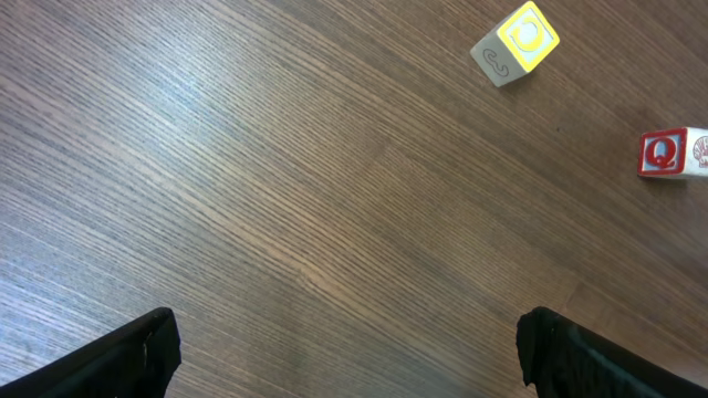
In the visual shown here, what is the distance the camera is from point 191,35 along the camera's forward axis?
196 millimetres

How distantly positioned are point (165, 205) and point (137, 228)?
0.019m

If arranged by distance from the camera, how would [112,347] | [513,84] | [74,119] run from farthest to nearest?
1. [513,84]
2. [74,119]
3. [112,347]

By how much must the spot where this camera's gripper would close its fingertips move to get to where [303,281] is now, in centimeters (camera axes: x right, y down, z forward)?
(-2.9, 1.4, 11.4)

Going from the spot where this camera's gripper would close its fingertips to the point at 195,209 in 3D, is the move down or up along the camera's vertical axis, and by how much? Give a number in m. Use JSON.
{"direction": "up", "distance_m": 0.028}

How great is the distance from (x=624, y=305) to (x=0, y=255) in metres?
0.380

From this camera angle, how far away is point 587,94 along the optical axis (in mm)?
243

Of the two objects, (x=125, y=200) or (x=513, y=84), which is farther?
(x=513, y=84)

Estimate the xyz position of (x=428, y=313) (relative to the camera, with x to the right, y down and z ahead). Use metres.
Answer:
(0.046, 0.071, 0.224)

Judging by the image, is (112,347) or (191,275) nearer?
(112,347)

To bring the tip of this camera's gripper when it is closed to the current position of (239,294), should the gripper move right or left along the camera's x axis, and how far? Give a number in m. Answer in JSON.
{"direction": "left", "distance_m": 0.065}

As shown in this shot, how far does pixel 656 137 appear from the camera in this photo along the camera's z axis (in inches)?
9.42

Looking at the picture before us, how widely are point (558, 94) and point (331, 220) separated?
0.173 m

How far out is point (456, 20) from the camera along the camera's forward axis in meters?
0.224

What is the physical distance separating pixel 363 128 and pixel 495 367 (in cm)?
17.6

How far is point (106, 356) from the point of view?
0.227ft

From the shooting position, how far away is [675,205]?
0.258m

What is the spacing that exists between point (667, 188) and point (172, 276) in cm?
33.5

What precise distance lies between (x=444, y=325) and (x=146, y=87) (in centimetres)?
22.2

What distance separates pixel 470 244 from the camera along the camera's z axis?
22.8 centimetres

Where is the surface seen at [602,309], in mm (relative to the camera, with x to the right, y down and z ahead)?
(172, 76, 247)

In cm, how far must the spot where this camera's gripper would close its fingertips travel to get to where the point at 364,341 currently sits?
13.2

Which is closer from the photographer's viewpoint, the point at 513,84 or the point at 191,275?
the point at 191,275

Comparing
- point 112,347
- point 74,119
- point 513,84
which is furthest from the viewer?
point 513,84

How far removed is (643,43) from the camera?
250 millimetres

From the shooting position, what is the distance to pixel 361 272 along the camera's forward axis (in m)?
0.216

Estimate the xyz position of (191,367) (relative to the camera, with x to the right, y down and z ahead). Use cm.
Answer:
(-9.2, 9.4, 19.9)
